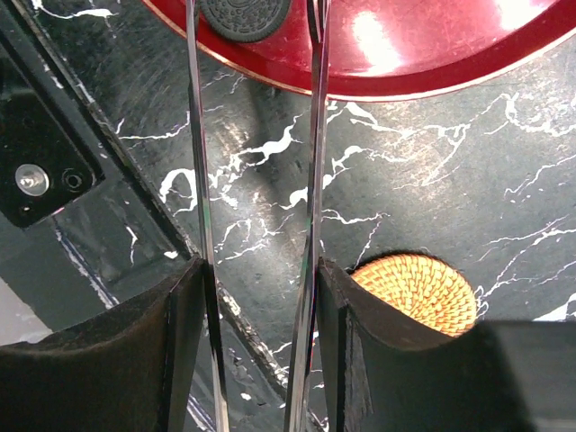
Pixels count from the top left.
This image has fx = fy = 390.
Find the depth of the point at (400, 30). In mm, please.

around 201 mm

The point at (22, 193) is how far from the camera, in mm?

around 236 mm

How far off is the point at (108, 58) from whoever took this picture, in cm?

around 21.1 cm

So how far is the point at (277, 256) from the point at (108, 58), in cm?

around 15.1 cm

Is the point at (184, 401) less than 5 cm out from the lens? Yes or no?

no

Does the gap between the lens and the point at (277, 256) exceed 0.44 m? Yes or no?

no

